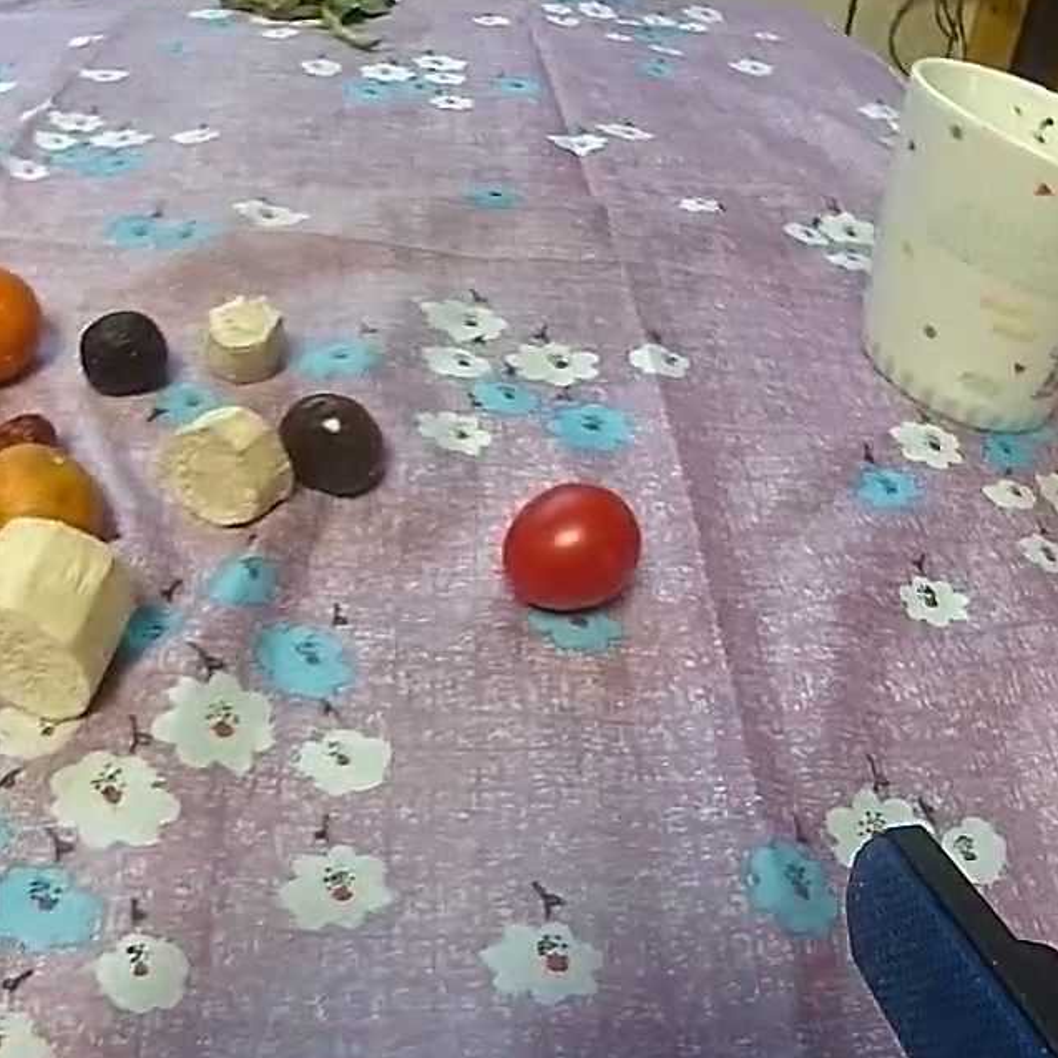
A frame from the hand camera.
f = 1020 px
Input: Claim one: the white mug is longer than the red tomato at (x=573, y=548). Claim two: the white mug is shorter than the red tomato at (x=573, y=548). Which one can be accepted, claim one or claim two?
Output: claim one
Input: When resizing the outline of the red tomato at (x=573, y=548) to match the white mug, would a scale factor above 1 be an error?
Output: no
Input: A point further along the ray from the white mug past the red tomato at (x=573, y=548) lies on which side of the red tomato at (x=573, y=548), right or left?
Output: left
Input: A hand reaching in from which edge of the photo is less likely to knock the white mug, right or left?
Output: left
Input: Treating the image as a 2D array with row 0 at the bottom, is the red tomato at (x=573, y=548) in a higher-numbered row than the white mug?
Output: no
